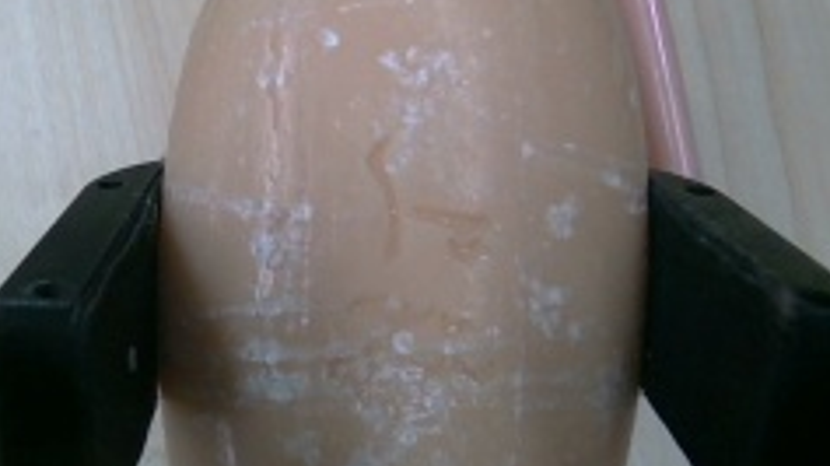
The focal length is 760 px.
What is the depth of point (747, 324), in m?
0.069
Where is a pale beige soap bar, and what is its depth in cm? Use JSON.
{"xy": [404, 250], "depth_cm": 7.3}
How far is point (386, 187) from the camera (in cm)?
7.4
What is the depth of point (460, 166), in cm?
7.4
